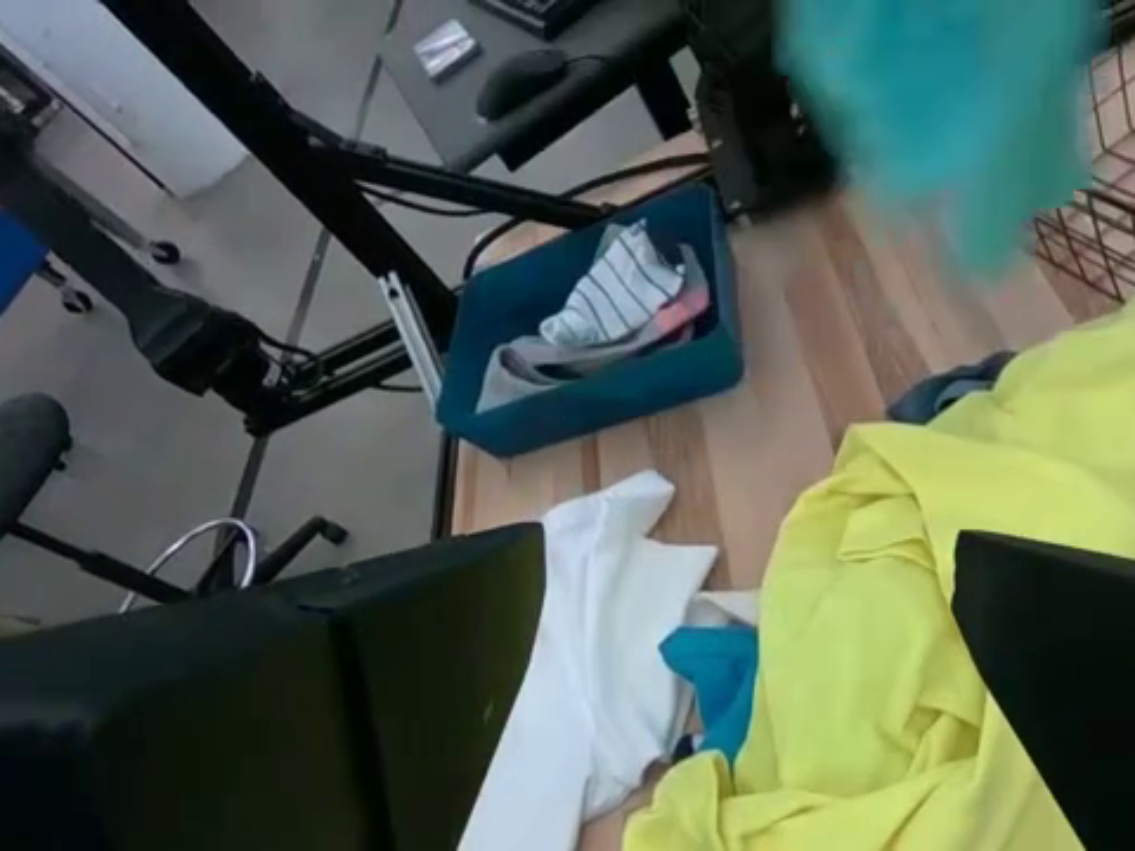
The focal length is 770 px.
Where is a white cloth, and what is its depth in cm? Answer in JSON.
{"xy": [625, 287], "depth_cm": 62.6}
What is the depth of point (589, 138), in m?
2.213
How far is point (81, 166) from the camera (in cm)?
433.7
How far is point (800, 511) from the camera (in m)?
0.432
